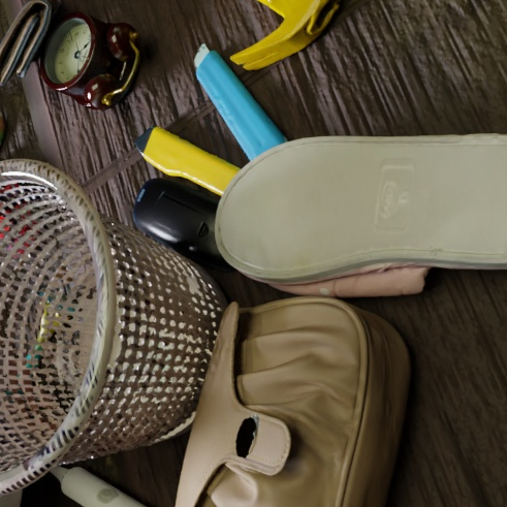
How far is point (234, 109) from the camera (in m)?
0.76
